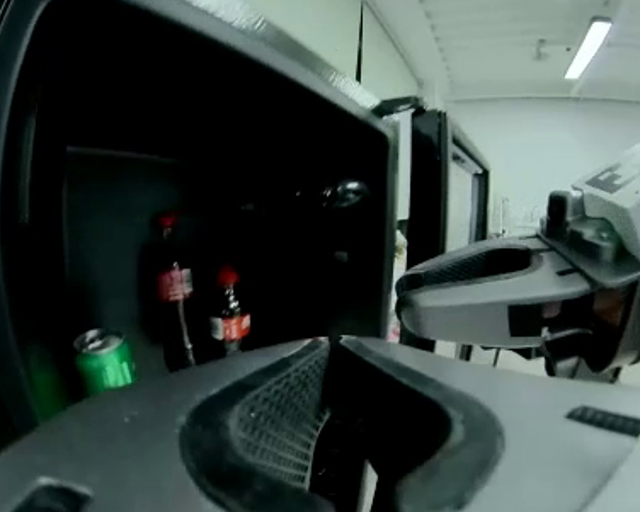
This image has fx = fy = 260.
If I'm looking through this camera, how far away is the spot at pixel (450, 218) (metres)? Digits only.
0.3
Which of the spot at pixel (531, 199) and the spot at pixel (443, 276) is at the front, depth-wise?
spot at pixel (443, 276)
I'd like to know how much farther the spot at pixel (525, 111) is than the spot at pixel (363, 84) from where the camera is. Give it in metres. Digits only.
1.2
Quick sanity check: the spot at pixel (460, 94) more than 6 m out from the camera? (yes/no)
no
The spot at pixel (552, 94): more than 1 m from the lens or not? (yes/no)
yes
Estimate how far the spot at pixel (531, 199) lies from the spot at pixel (443, 276) in the physical scene. Give it in metres. Digits only.
4.2
